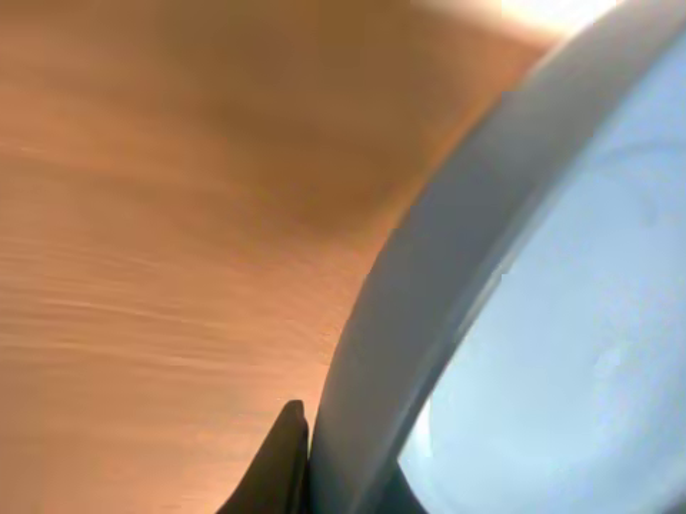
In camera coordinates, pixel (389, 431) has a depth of 6cm.
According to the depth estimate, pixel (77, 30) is 23cm from the camera.
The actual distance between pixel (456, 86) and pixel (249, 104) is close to 13cm.
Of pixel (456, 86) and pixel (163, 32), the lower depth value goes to pixel (163, 32).
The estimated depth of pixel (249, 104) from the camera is 26cm.
